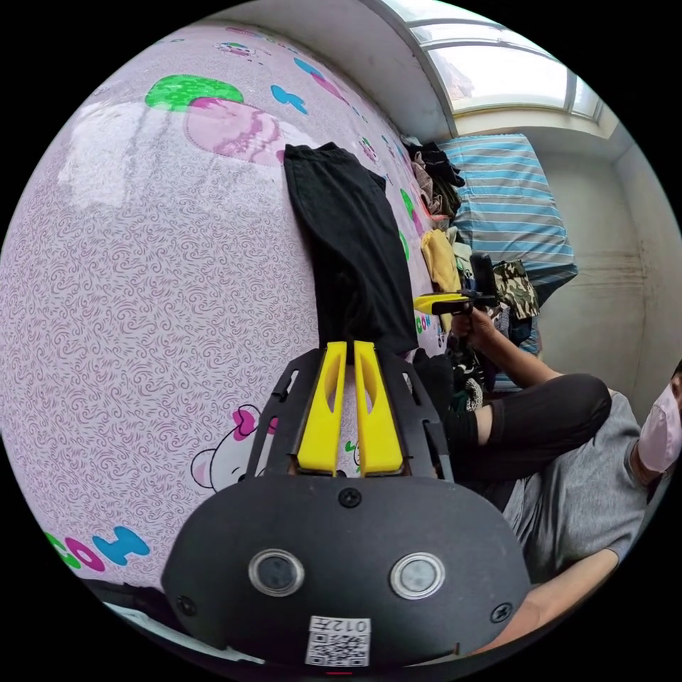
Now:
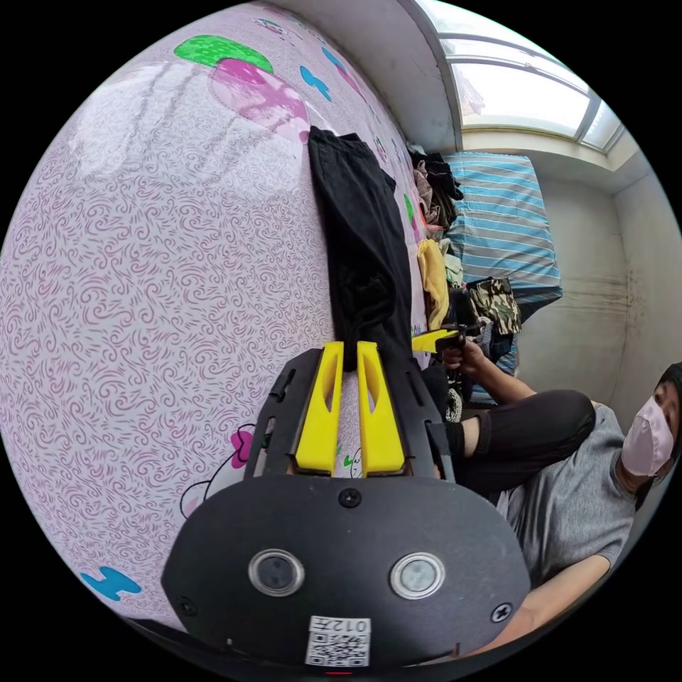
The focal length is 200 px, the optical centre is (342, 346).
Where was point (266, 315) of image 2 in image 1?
[258, 318]
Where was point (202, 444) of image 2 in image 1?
[209, 418]
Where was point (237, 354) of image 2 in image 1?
[236, 349]
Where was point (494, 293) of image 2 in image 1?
[508, 277]
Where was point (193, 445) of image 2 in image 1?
[203, 419]
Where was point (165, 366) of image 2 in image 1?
[181, 360]
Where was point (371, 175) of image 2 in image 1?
[352, 179]
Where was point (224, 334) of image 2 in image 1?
[224, 334]
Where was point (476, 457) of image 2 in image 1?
[490, 446]
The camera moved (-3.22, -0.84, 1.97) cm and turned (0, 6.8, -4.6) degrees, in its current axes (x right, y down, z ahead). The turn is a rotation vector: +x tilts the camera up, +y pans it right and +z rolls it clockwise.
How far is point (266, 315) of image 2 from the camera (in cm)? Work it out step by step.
Match in image 1: (258, 318)
Lens distortion: small
Corrected for the turn = (258, 318) rotated by (0, -6.8, 4.6) degrees = (231, 308)
Disparity in x = 231 - 266 = -35 px
Pixels from centre = 231 - 342 = -111 px
Depth = (focal length · move right - pixels from centre · move ahead) / disparity = (200 · (-3.22) - (-111) · 1.97) / (-35) = (-644 - (-218.67)) / (-35) = -425.33 / (-35) = 12.2 cm
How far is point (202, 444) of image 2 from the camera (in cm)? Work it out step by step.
Match in image 1: (209, 418)
Lens distortion: too large to triangulate
Depth by eye ≈ 7.4 cm
